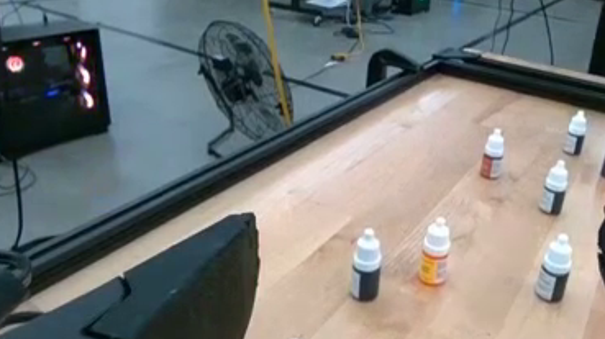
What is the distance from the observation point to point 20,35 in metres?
2.053

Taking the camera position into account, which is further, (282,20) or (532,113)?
(282,20)

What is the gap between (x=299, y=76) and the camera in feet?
9.653

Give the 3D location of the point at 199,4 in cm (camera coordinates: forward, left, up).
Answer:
(418.9, 79.0, 129.2)

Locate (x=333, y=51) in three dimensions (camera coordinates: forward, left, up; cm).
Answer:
(330.5, -20.2, 74.3)

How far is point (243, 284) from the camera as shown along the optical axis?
0.099 m

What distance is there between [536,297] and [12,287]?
338mm

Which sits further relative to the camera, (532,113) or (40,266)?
(532,113)

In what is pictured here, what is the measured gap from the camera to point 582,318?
0.339 meters

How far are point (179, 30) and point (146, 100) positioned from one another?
1.059 metres

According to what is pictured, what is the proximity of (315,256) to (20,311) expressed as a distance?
18.7 cm

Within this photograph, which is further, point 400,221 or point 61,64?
point 61,64

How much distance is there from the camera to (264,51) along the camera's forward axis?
203.6 centimetres

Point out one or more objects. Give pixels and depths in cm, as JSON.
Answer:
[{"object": "small bottles", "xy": [433, 251], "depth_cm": 35.7}]

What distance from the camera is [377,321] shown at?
343 millimetres

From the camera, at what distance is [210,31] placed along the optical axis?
6.941 ft

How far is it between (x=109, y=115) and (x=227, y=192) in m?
2.050

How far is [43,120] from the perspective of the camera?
2.182m
